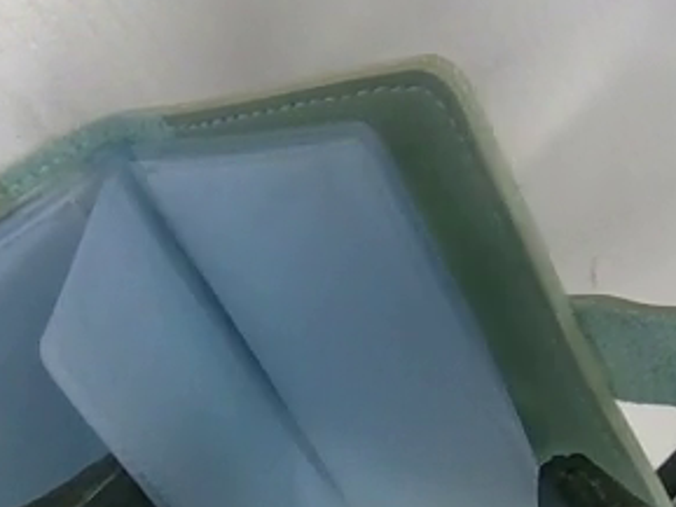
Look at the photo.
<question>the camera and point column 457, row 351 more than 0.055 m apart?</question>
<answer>yes</answer>
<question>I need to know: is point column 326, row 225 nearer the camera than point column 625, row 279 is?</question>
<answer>yes</answer>
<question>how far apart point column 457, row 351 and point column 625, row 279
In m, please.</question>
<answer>0.130 m</answer>
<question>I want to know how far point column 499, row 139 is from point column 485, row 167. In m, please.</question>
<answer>0.103 m</answer>
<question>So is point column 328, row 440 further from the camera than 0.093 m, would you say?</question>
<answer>yes</answer>
